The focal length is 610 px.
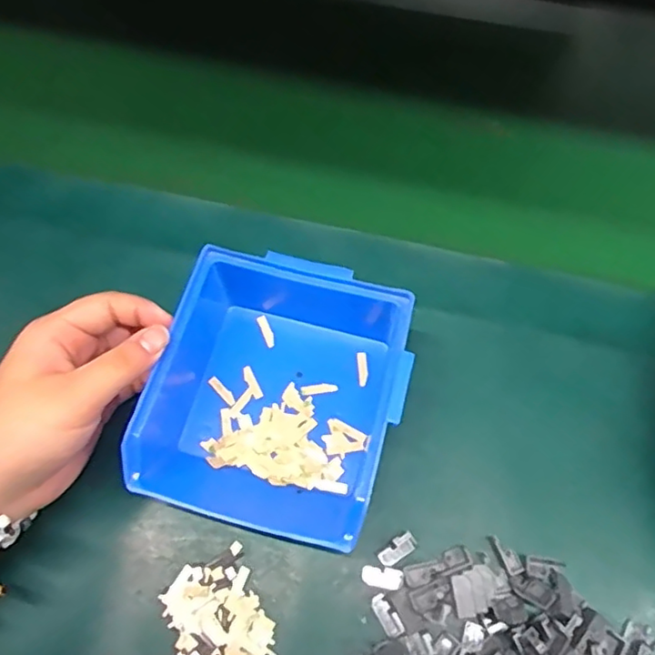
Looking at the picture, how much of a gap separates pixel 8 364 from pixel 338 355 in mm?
182

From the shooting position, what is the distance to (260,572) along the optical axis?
0.332 m

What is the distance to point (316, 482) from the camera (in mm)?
345

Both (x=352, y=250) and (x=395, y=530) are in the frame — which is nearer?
(x=395, y=530)

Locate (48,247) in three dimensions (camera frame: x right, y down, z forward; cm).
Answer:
(-19.6, -5.6, 42.9)

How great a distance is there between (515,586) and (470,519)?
0.041m

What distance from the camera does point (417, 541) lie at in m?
0.336

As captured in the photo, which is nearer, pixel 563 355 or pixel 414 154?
pixel 563 355

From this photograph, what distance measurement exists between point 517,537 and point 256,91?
0.415m

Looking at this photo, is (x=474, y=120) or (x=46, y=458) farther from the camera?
(x=474, y=120)

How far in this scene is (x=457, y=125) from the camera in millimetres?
473

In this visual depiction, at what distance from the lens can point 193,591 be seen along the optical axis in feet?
1.071

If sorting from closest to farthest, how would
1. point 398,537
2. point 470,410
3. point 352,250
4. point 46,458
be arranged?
point 46,458 → point 398,537 → point 470,410 → point 352,250

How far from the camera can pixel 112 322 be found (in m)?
0.322

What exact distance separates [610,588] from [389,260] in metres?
0.231

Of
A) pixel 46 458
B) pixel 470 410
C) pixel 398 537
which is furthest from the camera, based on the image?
pixel 470 410

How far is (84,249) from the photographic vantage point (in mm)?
423

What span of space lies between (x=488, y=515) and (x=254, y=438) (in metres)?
0.141

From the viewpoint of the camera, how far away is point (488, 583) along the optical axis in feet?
1.045

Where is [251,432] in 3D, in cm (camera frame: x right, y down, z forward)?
(-4.5, 6.2, 35.7)

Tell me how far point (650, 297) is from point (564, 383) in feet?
0.263

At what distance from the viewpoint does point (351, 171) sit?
451 mm

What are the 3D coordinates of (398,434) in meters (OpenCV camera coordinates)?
(0.041, 0.063, 0.359)
